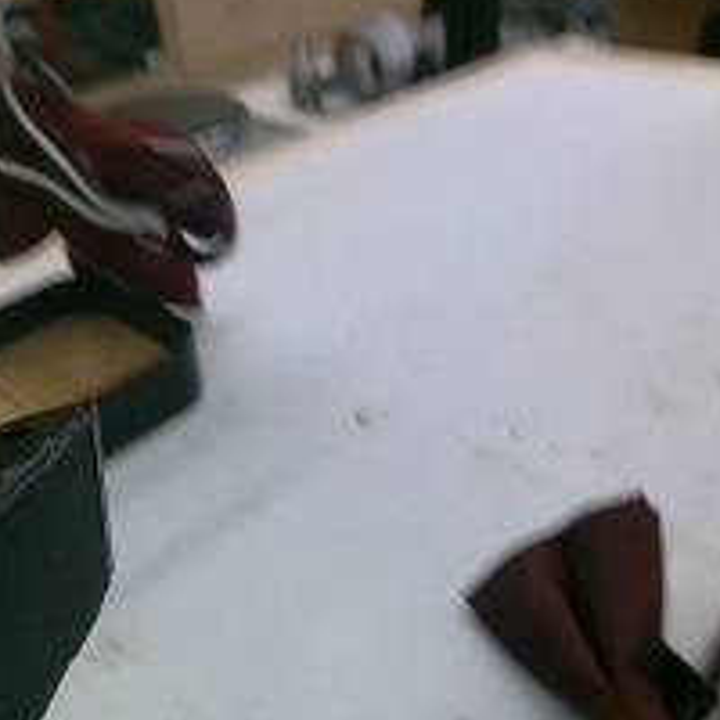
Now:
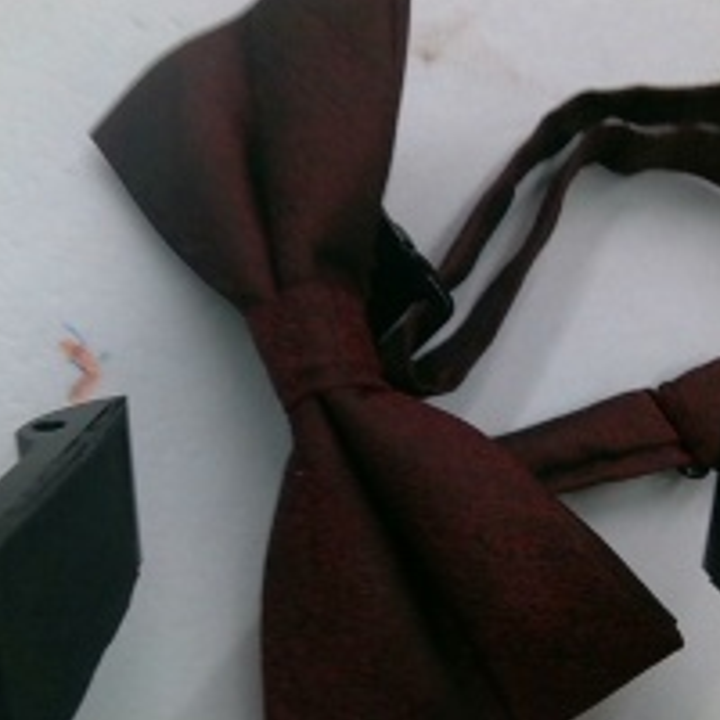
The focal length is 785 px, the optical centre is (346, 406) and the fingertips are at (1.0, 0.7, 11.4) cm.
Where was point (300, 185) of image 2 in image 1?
[612, 618]
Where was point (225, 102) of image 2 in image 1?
[558, 577]
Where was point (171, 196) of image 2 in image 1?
[524, 630]
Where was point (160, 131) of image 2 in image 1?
[513, 593]
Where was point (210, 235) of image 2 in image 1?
[556, 653]
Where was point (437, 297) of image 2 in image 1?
[704, 691]
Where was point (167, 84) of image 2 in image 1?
[519, 568]
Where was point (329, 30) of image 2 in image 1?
[617, 535]
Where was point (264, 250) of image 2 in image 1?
[596, 660]
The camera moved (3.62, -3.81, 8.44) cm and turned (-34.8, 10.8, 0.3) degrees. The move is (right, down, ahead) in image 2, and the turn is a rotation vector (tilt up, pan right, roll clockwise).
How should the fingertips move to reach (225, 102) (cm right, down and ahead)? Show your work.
Match in image 1: (558, 577)
Lens distortion: small
Corrected for the turn = (558, 577) rotated by (34.8, -10.8, -0.3) degrees = (408, 81)
Parallax in x = 408 - 225 = 183 px
Pixels from centre = 408 - 346 = 62 px
Depth = (focal length × move right - pixels from centre × move ahead) / parallax = (785 × 3.62 - 62 × 8.44) / 183 = (2841.7 - 523.28) / 183 = 2318.42 / 183 = 12.7 cm
Right of the camera = (x - centre x) × depth / focal length = (225 - 346) × 12.7 / 785 = -2.0 cm
Down from the camera = (y - centre y) × depth / focal length = (102 - 406) × 12.7 / 785 = -4.9 cm
Offset = (right, down, depth) - fingertips = (-2.0, -4.9, 12.7) - (1.0, 0.7, 11.4) = (-3.0, -5.6, 1.3) cm
Would the fingertips close on that exact spot? no
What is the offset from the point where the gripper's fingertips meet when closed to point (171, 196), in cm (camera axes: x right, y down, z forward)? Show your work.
Match in image 1: (524, 630)
Lens distortion: small
Corrected for the turn = (524, 630) rotated by (34.8, -10.8, -0.3) degrees = (370, 136)
Parallax in x = 370 - 171 = 199 px
Pixels from centre = 370 - 346 = 24 px
Depth = (focal length × move right - pixels from centre × move ahead) / parallax = (785 × 3.62 - 24 × 8.44) / 199 = (2841.7 - 202.56) / 199 = 2639.14 / 199 = 13.3 cm
Right of the camera = (x - centre x) × depth / focal length = (171 - 346) × 13.3 / 785 = -3.0 cm
Down from the camera = (y - centre y) × depth / focal length = (196 - 406) × 13.3 / 785 = -3.6 cm
Offset = (right, down, depth) - fingertips = (-3.0, -3.6, 13.3) - (1.0, 0.7, 11.4) = (-4.0, -4.3, 1.9) cm
Would the fingertips close on that exact spot? no
